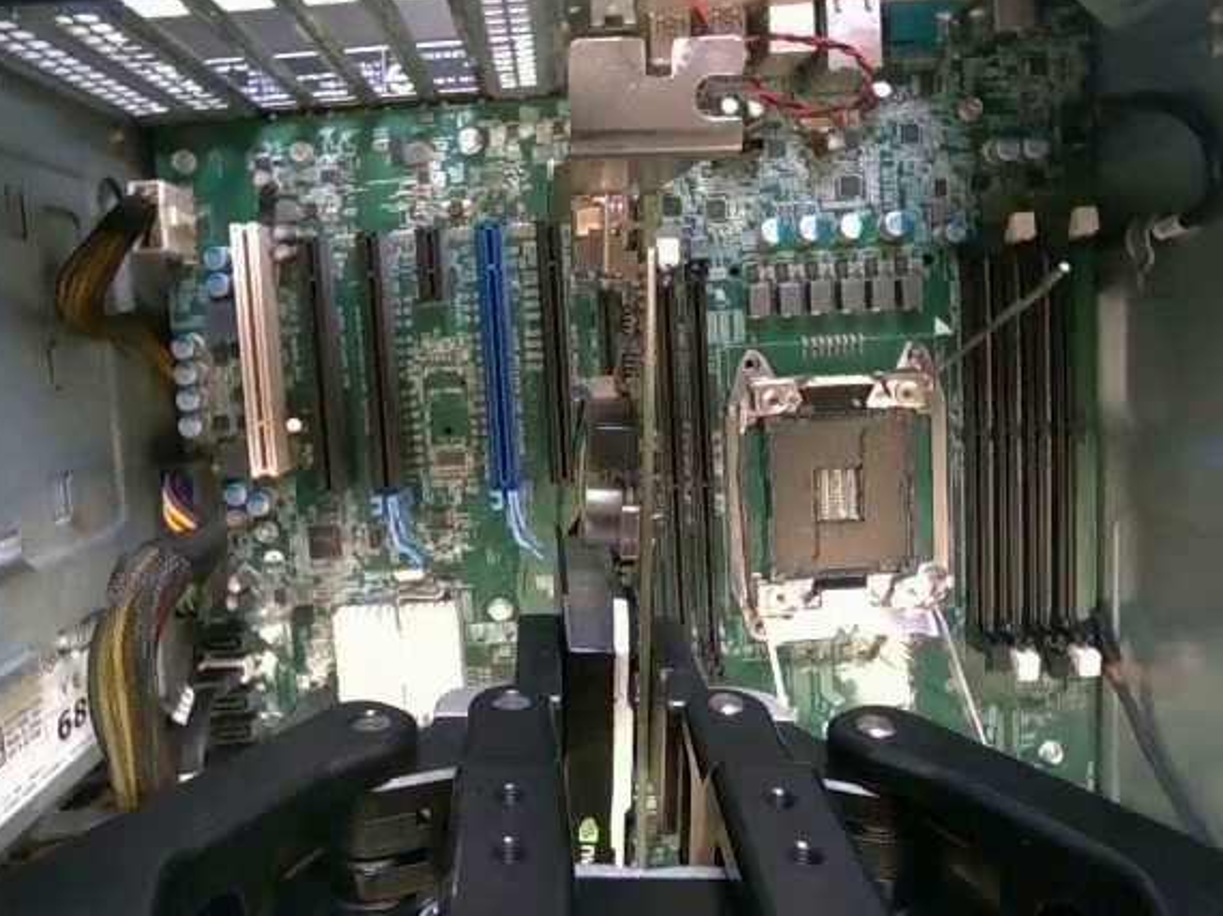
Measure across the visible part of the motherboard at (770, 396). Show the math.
Physical size ~ 31.6 cm
Edge pixels: (180, 404), (1091, 392)
Apparent size = sqrt((1091 - 180)**2 + (404 - 392)**2) = 911 px
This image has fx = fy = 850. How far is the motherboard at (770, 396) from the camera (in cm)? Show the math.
Distance = focal length * physical size / apparent size = 850 * 31.6 / 911 = 29.5 cm
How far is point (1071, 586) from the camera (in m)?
0.292
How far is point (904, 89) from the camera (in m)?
0.284
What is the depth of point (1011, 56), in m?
0.282
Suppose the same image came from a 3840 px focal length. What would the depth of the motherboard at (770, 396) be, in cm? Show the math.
Distance = focal length * physical size / apparent size = 3840 * 31.6 / 911 = 133.2 cm
